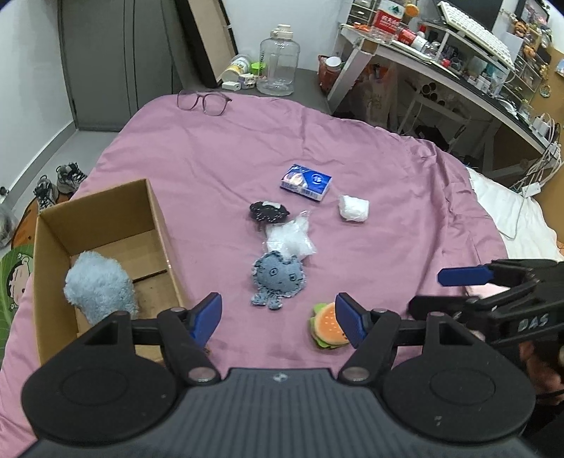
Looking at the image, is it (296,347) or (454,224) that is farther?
(454,224)

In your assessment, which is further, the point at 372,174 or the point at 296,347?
the point at 372,174

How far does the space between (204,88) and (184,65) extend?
4.11 inches

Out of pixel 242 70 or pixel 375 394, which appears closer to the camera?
pixel 375 394

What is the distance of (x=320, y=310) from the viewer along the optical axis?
0.917 ft

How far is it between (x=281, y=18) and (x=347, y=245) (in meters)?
0.97

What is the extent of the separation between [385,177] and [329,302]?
30.6 centimetres

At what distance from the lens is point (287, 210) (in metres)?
0.40

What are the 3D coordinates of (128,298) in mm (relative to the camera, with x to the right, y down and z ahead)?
(-149, 63, 223)

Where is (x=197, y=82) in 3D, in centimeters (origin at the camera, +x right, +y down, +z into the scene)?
(-25.1, -46.9, 68.4)

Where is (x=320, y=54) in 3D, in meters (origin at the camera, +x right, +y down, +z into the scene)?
(0.174, -0.749, 0.889)

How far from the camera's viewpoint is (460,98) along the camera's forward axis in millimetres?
852

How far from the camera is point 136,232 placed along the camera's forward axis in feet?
1.05

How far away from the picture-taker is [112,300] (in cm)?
21.0

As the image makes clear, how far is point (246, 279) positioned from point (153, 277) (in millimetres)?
119

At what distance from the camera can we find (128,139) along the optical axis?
1.445 ft

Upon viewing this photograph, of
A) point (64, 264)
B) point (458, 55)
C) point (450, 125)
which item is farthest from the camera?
point (450, 125)

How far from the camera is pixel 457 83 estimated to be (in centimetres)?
50.8

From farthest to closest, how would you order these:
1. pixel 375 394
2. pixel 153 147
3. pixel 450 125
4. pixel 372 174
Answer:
pixel 450 125 > pixel 372 174 > pixel 153 147 > pixel 375 394

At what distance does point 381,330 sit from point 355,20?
970 mm

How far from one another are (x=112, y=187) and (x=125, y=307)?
134mm

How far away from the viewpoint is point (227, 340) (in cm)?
27.4

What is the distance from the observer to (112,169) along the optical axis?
15.37 inches
